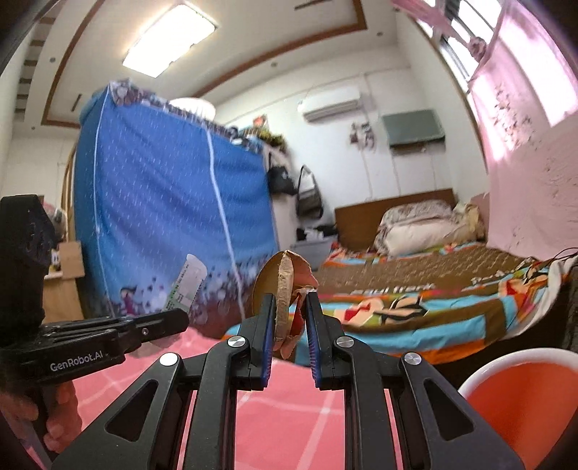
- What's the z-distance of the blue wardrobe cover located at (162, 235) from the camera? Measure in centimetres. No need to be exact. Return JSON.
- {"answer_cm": 92}
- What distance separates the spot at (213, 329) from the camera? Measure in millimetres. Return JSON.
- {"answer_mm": 1091}
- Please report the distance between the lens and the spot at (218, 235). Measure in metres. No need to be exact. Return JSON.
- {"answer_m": 1.25}
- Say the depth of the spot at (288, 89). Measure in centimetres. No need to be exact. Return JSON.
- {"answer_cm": 264}
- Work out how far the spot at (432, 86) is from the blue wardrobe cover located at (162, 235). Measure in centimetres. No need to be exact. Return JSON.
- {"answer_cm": 278}
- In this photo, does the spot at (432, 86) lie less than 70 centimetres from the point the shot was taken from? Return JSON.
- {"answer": false}
